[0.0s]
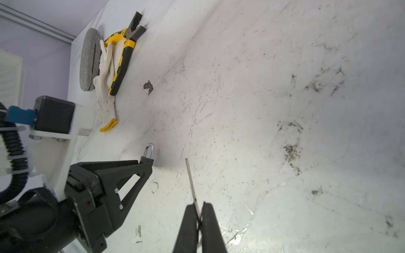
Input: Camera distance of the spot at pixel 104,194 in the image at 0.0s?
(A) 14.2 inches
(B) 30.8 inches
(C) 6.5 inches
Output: (C) 6.5 inches
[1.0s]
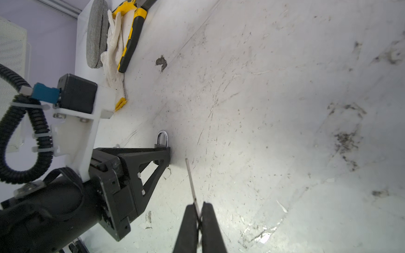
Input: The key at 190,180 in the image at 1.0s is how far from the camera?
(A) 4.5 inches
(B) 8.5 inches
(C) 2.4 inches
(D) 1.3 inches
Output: (B) 8.5 inches
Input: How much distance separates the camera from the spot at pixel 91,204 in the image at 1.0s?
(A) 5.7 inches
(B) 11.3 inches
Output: (A) 5.7 inches
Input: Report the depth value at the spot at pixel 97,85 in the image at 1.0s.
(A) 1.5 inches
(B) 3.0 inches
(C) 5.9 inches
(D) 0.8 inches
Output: (C) 5.9 inches
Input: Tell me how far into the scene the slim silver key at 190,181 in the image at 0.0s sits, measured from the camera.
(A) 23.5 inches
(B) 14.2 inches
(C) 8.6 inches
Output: (C) 8.6 inches
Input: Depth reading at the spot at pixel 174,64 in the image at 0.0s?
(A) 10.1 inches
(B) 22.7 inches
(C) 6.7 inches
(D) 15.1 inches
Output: (A) 10.1 inches
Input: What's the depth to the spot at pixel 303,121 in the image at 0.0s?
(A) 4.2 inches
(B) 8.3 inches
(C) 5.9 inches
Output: (C) 5.9 inches
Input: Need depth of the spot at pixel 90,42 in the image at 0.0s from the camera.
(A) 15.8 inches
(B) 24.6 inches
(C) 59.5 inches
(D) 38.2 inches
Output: (A) 15.8 inches
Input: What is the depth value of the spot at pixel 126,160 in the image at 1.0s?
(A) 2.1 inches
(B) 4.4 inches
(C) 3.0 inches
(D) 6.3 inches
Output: (D) 6.3 inches
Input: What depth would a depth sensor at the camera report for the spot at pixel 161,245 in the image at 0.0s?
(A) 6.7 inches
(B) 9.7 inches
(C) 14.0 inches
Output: (B) 9.7 inches
